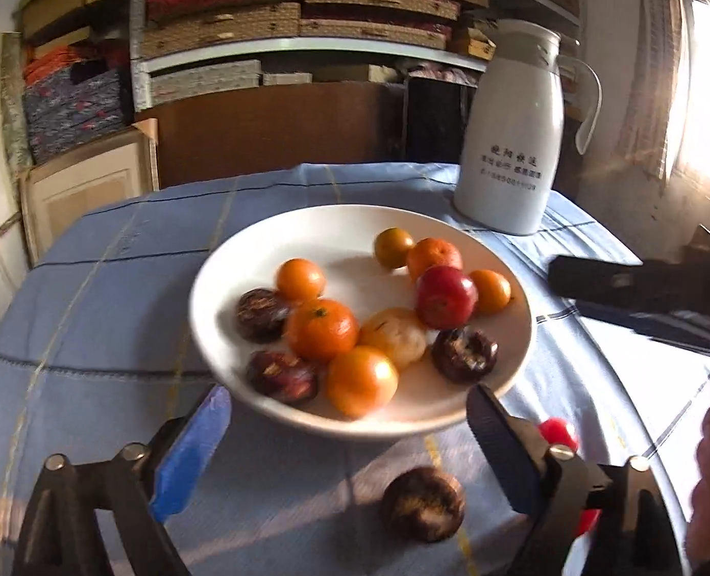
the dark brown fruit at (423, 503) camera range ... 11.8 cm
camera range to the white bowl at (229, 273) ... 24.5 cm
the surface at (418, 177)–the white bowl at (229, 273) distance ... 38.6 cm
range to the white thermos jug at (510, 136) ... 32.4 cm
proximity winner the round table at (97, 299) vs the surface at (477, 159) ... The round table at (97, 299)
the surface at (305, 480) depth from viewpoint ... 14.5 cm
